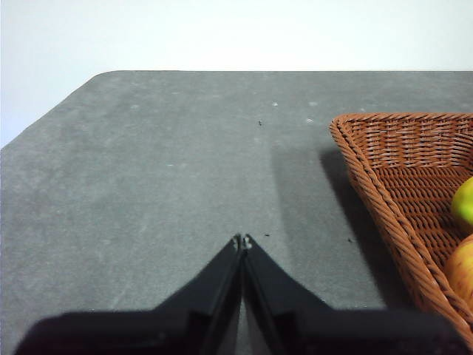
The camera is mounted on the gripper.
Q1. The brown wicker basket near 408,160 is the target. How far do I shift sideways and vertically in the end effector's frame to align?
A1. 0.190 m right, 0.045 m down

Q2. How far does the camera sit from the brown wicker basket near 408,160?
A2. 0.386 m

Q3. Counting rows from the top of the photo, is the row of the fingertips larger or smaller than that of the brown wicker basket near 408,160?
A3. larger

